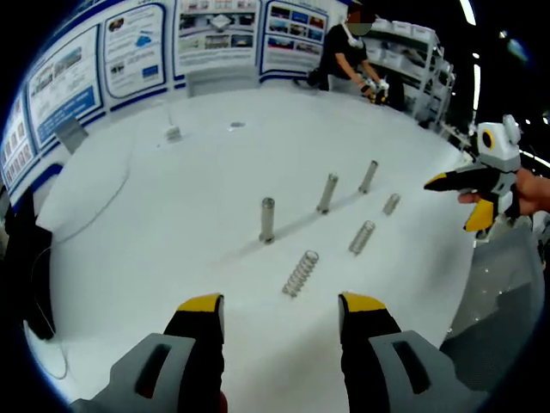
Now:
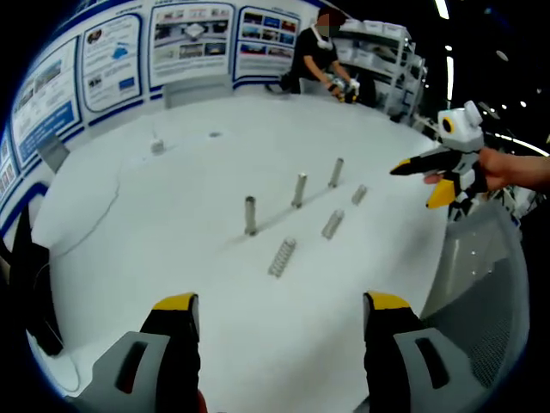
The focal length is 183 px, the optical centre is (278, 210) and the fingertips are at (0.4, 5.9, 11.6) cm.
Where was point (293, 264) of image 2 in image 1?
[313, 282]
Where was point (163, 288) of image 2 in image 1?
[166, 292]
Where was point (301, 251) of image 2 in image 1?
[323, 267]
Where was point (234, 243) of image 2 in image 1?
[246, 250]
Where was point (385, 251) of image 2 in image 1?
[416, 272]
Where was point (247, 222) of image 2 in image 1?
[263, 227]
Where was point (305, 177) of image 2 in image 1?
[336, 179]
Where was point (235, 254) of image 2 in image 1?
[247, 264]
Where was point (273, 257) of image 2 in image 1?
[290, 273]
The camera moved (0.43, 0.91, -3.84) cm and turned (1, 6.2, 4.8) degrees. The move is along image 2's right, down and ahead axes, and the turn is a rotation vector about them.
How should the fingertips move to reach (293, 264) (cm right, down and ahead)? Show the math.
Match in image 1: (313, 282)
Lens distortion: too large to triangulate
Depth by eye ≈ 21.3 cm
Right of the camera ≈ 1.9 cm
Down from the camera ≈ 6.4 cm
Offset = (right, down, depth) - fingertips = (1.9, 6.4, 21.3) - (0.4, 5.9, 11.6) = (1.5, 0.5, 9.7) cm
Is that point where the fingertips would close? no
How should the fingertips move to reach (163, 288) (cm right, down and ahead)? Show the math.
Match in image 1: (166, 292)
Lens distortion: too large to triangulate
Depth by eye ≈ 16.7 cm
Right of the camera ≈ -13.2 cm
Down from the camera ≈ 9.0 cm
Offset = (right, down, depth) - fingertips = (-13.2, 9.0, 16.7) - (0.4, 5.9, 11.6) = (-13.6, 3.1, 5.1) cm
Is that point where the fingertips would close? no
